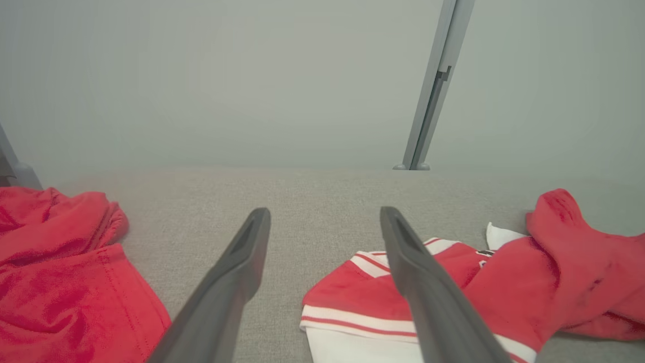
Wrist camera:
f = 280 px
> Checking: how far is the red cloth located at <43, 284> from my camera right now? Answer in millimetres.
192 mm
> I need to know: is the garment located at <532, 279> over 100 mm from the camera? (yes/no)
yes
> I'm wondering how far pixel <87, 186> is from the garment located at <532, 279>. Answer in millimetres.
511 mm
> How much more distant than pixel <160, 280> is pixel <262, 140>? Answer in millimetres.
454 mm
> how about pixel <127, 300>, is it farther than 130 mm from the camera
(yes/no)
yes
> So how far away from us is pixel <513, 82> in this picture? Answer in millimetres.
689 mm
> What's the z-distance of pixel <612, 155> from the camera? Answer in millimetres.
826 mm
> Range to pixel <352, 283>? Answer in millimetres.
231 mm
